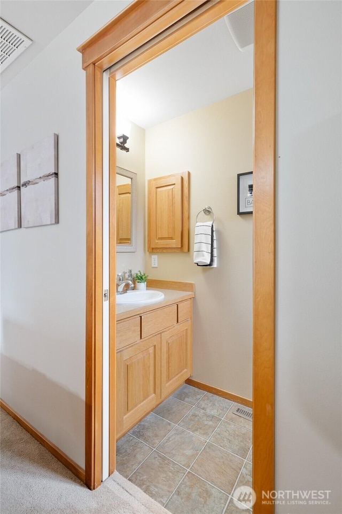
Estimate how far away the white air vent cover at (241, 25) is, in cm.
136.7
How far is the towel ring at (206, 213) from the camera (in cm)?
222.1
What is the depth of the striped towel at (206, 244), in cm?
208.6
